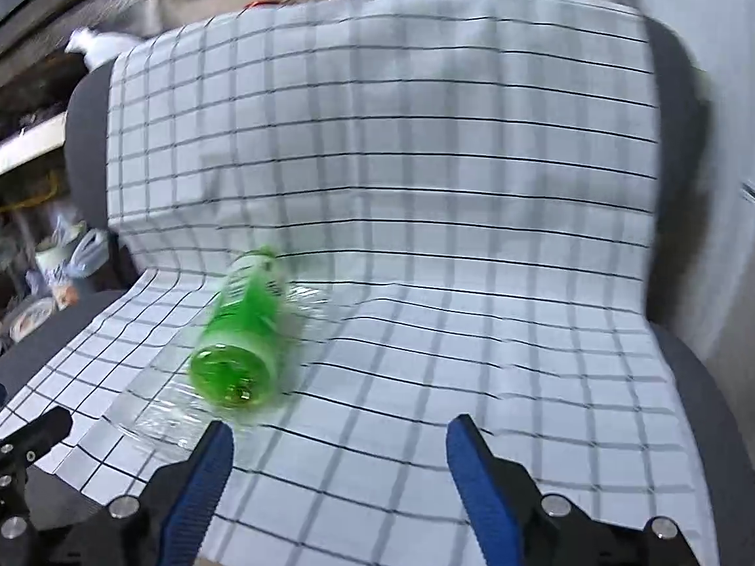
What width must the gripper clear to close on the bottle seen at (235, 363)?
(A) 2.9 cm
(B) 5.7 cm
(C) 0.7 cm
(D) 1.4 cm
B
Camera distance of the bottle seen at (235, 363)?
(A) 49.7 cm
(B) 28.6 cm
B
